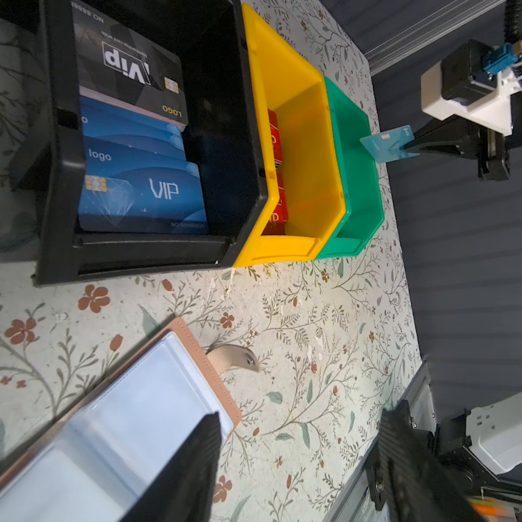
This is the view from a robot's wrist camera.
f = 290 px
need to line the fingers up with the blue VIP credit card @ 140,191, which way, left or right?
Left, I think.
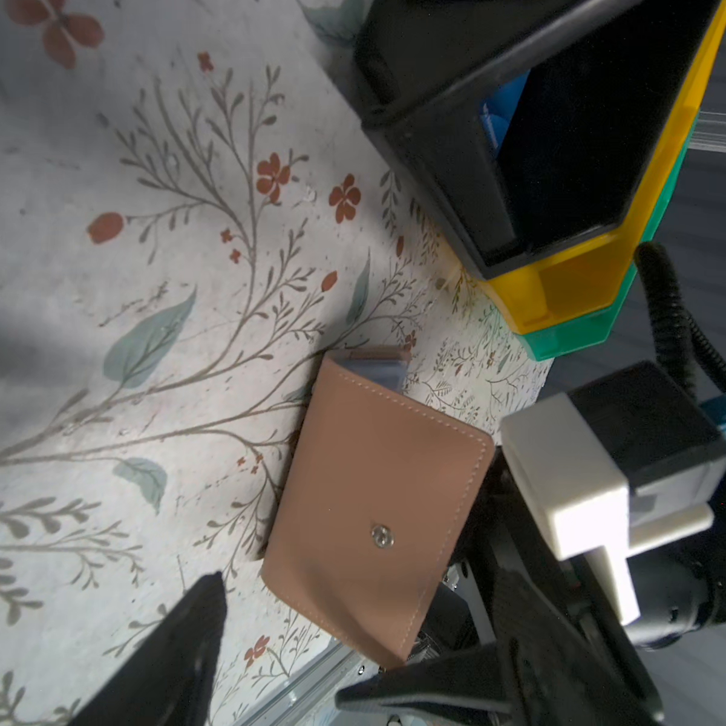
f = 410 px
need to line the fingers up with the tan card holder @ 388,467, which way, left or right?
Right, I think.
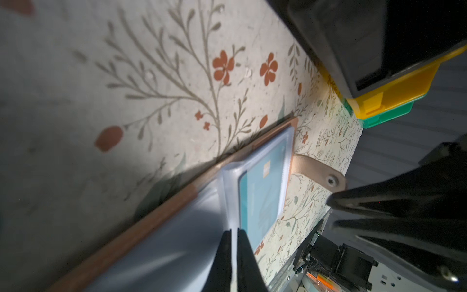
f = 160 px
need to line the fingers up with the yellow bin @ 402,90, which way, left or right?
Right, I think.
